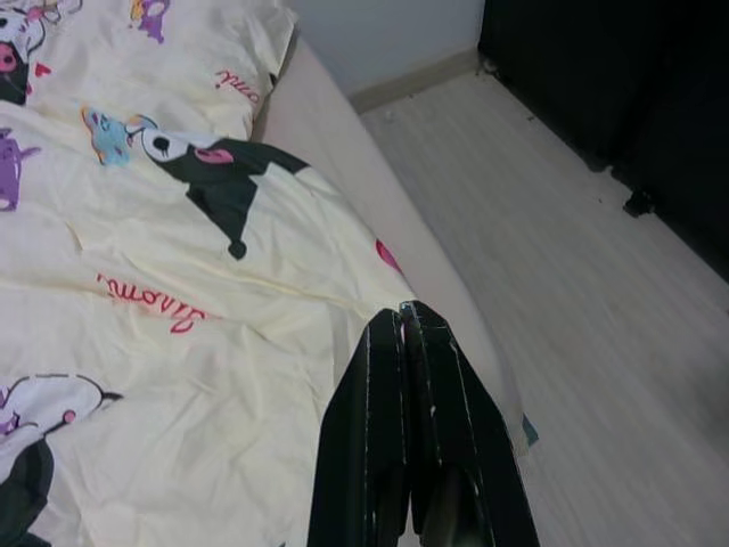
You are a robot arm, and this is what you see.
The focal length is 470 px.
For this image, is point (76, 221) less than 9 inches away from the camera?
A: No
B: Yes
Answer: A
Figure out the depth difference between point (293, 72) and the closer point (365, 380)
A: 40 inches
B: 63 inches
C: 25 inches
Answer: C
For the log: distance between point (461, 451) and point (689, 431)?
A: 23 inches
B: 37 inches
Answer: B
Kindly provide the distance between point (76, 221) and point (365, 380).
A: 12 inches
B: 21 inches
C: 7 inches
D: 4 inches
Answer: B
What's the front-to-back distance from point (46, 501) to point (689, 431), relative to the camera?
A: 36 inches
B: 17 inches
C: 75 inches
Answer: B
